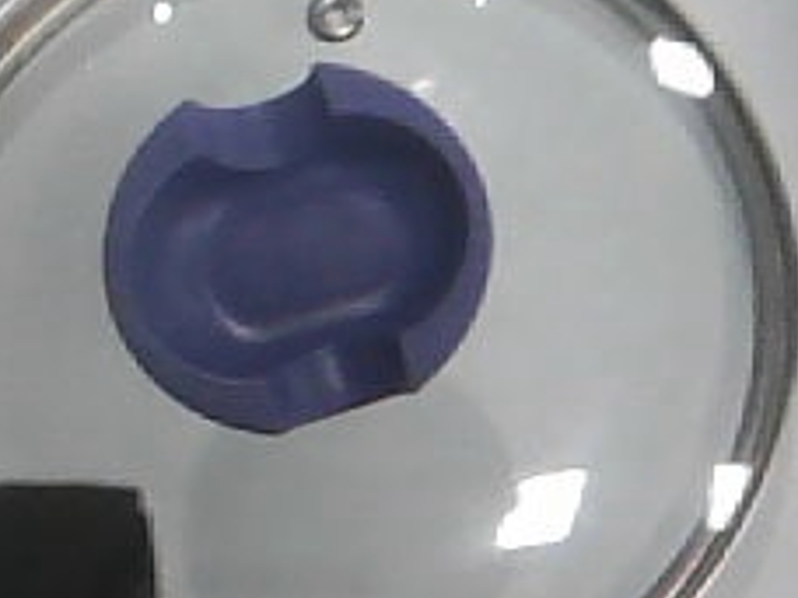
the blue knob at (295, 239) width: 2.4 inches
